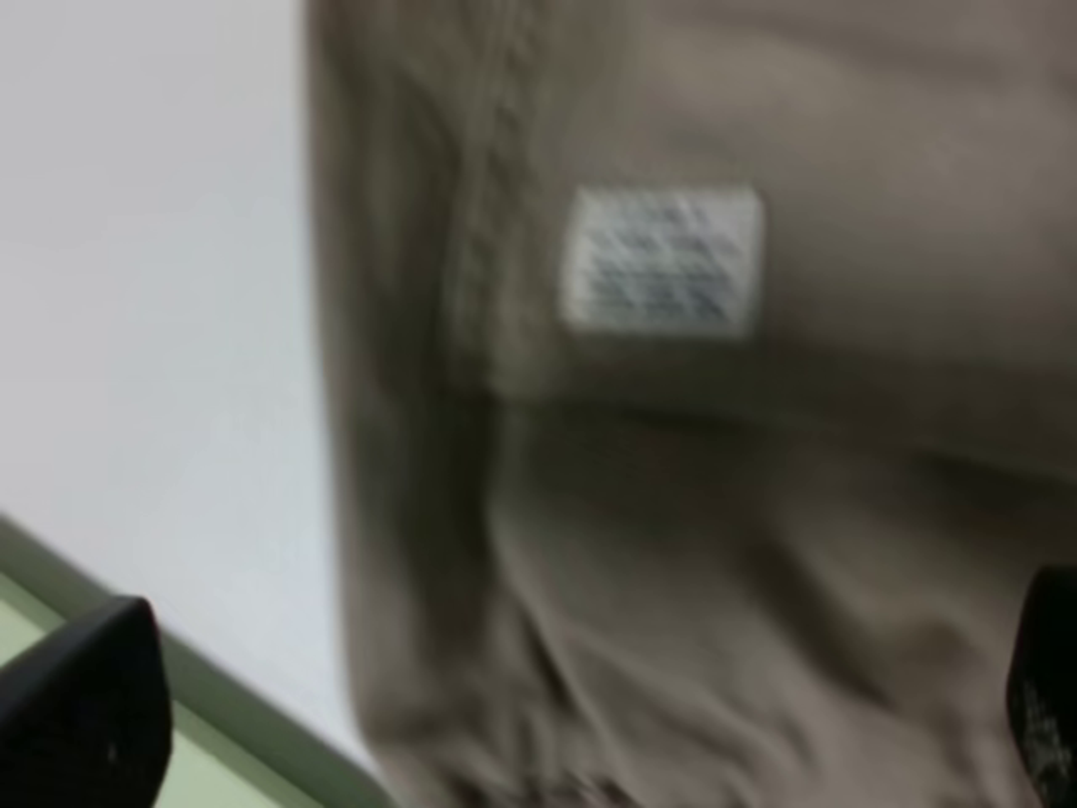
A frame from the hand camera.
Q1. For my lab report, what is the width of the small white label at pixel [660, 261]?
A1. about 3.2 cm

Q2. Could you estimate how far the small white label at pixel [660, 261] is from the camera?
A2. about 16.7 cm

